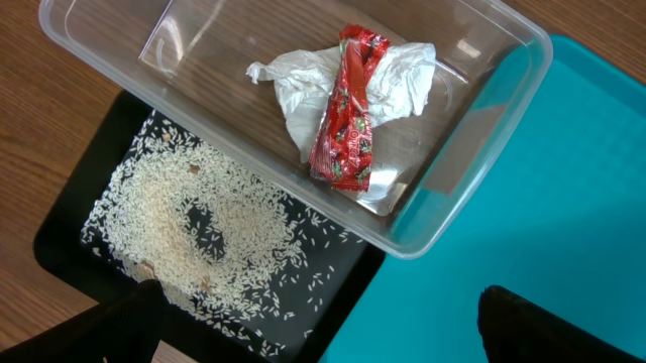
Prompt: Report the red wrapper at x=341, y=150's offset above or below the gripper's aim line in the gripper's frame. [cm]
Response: The gripper should go 2.2 cm down.

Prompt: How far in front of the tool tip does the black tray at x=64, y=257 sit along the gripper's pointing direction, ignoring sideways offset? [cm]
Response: 17.2 cm.

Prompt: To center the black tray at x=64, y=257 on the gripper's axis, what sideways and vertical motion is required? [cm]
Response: It's 24.5 cm to the left and 12.6 cm down.

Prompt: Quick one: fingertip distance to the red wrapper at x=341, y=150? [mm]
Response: 183 mm from the fingertips.

